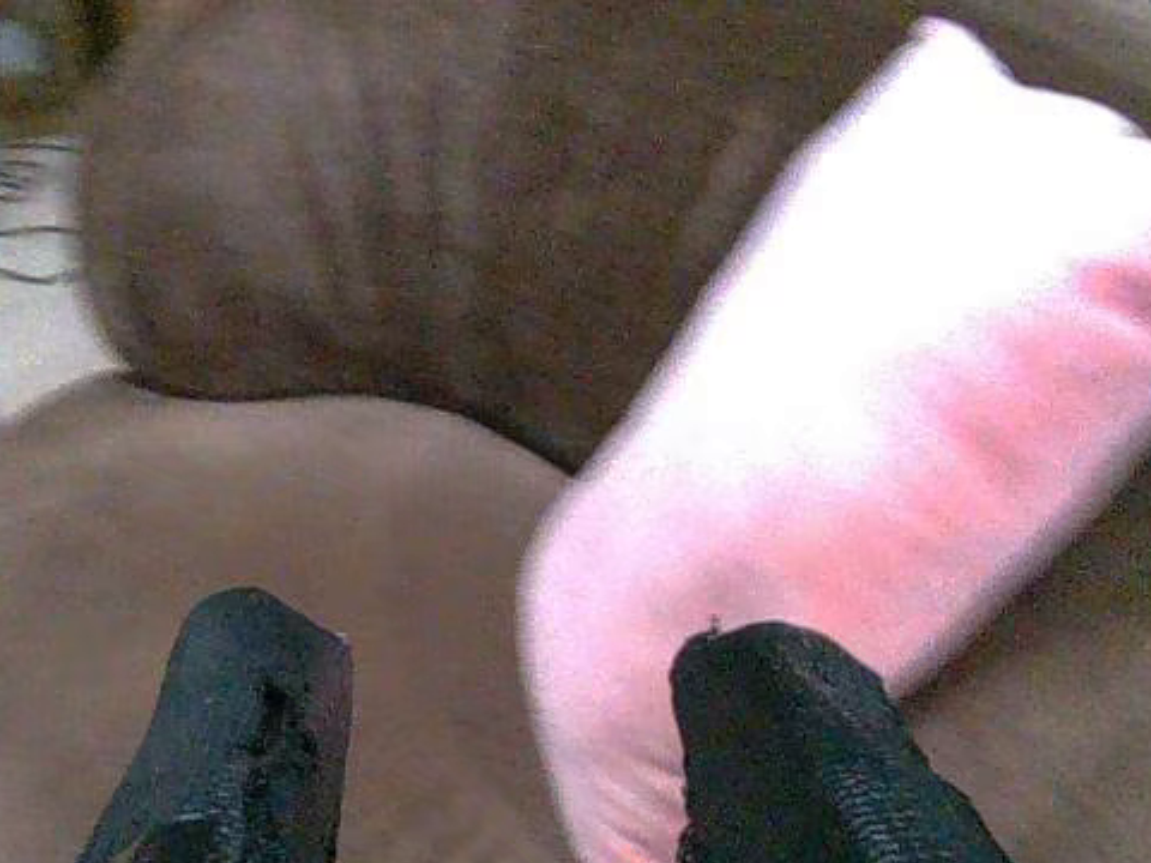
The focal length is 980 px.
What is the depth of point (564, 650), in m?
0.517
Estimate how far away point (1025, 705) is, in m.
0.383
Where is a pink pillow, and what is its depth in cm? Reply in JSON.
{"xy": [871, 408], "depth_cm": 36.1}
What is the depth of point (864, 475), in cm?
36.4
